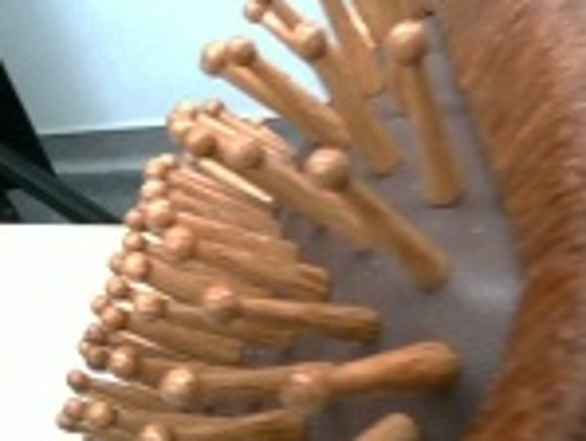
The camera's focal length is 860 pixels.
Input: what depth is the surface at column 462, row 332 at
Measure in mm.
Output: About 54 millimeters.
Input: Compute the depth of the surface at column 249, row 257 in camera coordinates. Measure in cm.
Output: About 6.9 centimeters.
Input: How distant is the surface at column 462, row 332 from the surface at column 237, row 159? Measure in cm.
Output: About 2.3 centimeters.
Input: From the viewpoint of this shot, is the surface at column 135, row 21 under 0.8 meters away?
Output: No.
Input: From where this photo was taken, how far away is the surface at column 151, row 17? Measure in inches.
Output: About 59.4 inches.
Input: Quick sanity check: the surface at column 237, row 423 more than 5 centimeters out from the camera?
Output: Yes.
